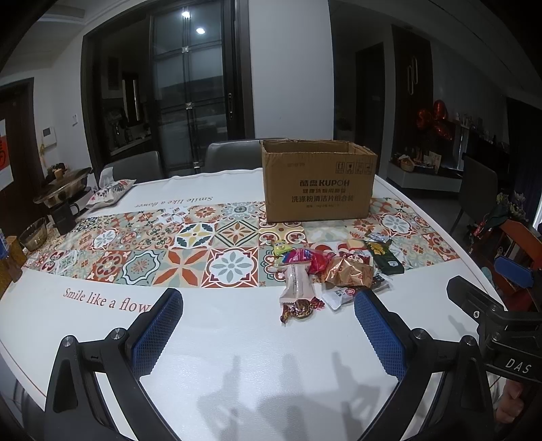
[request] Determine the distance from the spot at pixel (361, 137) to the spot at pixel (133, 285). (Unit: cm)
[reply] 368.1 cm
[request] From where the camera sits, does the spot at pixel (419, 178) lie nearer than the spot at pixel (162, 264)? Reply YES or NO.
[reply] NO
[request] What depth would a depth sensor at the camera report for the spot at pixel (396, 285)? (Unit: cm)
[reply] 27.9 cm
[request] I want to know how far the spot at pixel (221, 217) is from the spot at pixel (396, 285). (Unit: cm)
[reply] 38.9 cm
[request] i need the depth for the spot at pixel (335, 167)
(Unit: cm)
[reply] 37.4 cm
